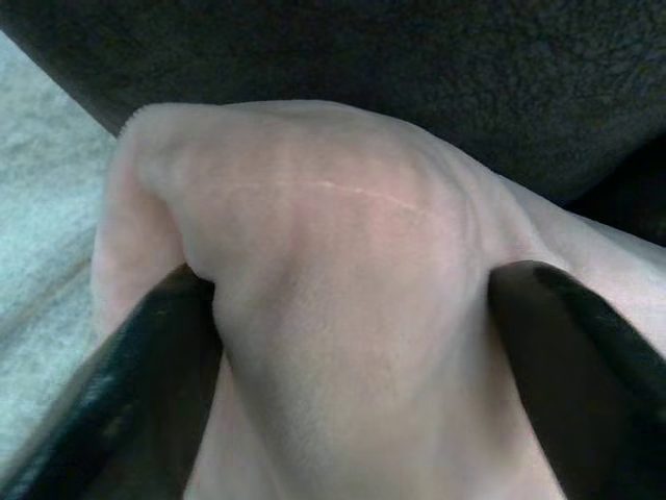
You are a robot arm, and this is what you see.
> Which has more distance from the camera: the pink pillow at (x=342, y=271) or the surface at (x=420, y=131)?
Probably the surface at (x=420, y=131).
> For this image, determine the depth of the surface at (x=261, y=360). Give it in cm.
The depth is 6.8 cm.
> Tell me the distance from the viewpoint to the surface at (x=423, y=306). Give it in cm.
The surface at (x=423, y=306) sits about 7.2 cm away.
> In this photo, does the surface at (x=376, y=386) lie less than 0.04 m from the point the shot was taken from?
no
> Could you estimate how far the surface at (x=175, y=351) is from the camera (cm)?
6.3 cm, roughly.
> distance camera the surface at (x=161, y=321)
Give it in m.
The surface at (x=161, y=321) sits about 0.063 m away.
